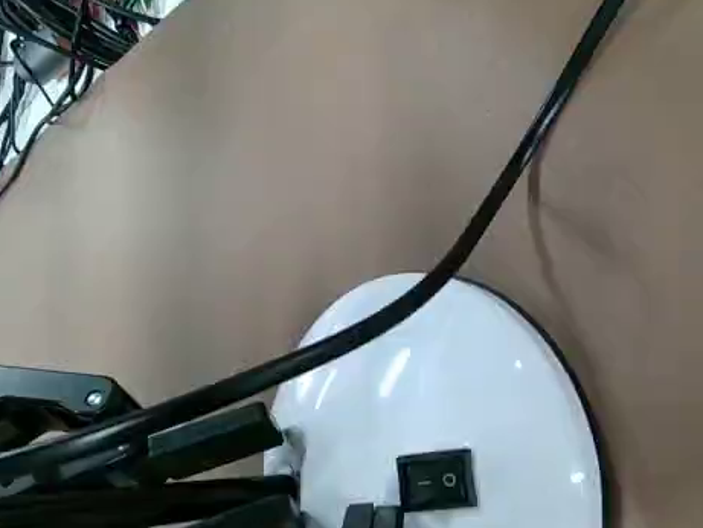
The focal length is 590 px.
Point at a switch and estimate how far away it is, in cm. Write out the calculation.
Position in the image: (438, 481)
Edges: (433, 451), (439, 509)
Apparent size = sqrt((439 - 433)^2 + (509 - 451)^2) = 58 px
Actual size: about 1.7 cm
Distance = focal length * actual size / apparent size = 590 * 1.7 / 58 = 17.3 cm
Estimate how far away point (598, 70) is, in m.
0.168
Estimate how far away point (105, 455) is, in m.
0.162
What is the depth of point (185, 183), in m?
0.332
